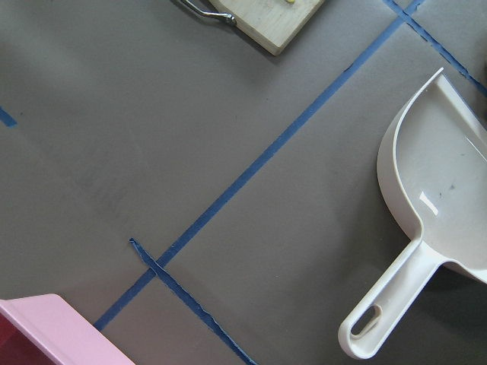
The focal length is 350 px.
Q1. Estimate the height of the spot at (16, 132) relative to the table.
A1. 0.0 cm.

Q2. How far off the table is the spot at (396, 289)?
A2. 6.8 cm.

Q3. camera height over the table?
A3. 36.5 cm.

